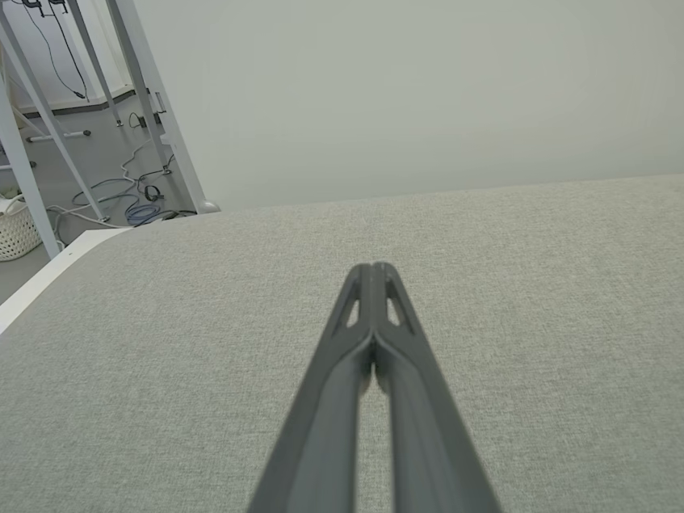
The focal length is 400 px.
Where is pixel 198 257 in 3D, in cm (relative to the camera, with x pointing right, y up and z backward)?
(-14.7, 0.0, -41.0)

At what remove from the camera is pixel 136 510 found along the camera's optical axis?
8.58 inches

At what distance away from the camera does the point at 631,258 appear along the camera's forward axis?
0.310 m

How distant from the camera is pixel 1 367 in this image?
12.98 inches

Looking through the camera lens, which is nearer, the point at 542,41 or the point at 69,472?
the point at 69,472

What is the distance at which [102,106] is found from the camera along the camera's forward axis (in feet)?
8.048

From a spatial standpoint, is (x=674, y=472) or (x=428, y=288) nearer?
(x=674, y=472)

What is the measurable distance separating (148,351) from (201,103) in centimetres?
50.5

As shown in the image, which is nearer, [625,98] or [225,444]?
[225,444]

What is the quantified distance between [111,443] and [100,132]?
2.600 metres

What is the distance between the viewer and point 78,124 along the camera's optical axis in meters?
2.428

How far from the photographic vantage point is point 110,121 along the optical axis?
245.0cm

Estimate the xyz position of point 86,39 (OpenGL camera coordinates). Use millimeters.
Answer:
(-1386, 1178, -2123)

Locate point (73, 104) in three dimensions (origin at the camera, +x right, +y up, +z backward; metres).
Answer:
(-1.604, 0.908, -2.354)

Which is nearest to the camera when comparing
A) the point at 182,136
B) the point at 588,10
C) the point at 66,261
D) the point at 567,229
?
the point at 567,229

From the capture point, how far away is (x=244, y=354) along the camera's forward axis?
0.291m

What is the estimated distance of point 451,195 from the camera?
0.468 m

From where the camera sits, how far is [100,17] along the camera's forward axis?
225.3cm

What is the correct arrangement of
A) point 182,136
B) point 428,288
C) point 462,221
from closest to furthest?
point 428,288 < point 462,221 < point 182,136

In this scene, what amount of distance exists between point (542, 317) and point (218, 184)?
0.657 metres

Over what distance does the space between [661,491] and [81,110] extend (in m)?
3.012

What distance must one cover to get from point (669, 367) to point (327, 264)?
259mm

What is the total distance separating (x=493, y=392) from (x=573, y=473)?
0.057 metres
